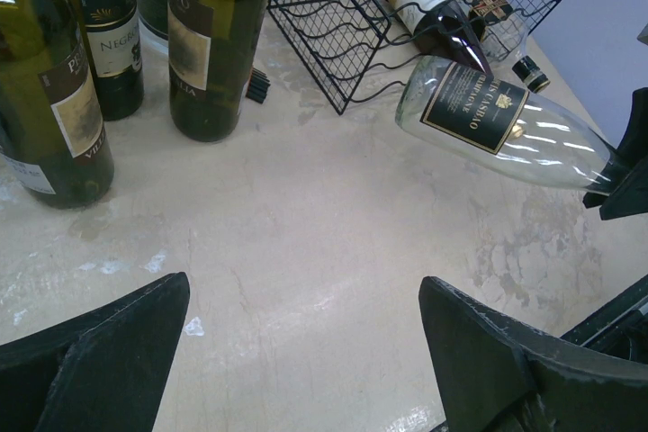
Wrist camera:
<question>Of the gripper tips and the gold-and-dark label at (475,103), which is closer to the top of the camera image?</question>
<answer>the gold-and-dark label at (475,103)</answer>
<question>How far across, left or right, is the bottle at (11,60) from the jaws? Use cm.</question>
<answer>left: 15.6 cm</answer>
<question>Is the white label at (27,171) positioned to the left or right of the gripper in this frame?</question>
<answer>left</answer>
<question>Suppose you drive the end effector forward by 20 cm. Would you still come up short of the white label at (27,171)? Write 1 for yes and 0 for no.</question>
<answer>0</answer>
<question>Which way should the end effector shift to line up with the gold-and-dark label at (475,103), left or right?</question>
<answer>right</answer>
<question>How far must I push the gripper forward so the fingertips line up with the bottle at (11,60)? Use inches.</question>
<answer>4.5 in</answer>
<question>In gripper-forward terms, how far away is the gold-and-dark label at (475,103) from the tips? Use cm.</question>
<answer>24.0 cm</answer>
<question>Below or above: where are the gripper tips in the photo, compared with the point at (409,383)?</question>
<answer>above</answer>
